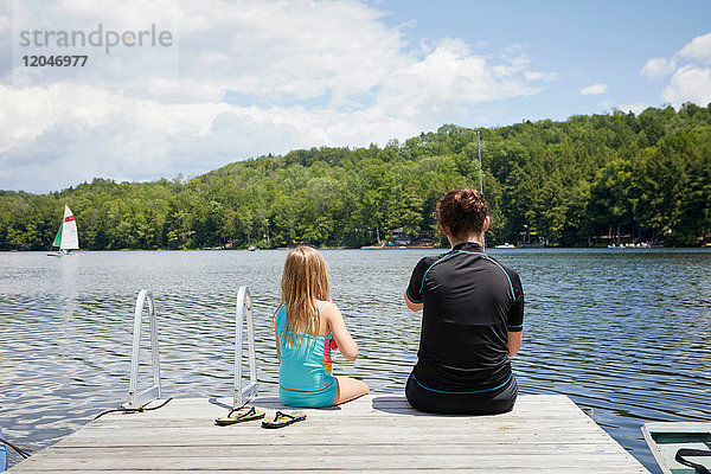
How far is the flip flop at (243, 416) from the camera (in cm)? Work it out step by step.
Opposite edges: (214, 421), (265, 411)
Physical size ≈ 36.0 cm
Apparent size = √((265 - 214)² + (421 - 411)²) = 52 px
Focal length ≈ 640 px
Distance from the camera = focal length × physical size / apparent size = 640 × 36.0 / 52 = 443.1 cm
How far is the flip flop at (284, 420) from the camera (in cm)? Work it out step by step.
Opposite edges: (261, 426), (306, 414)
Physical size ≈ 31.2 cm
Apparent size = √((306 - 261)² + (426 - 414)²) = 47 px
Distance from the camera = focal length × physical size / apparent size = 640 × 31.2 / 47 = 424.9 cm
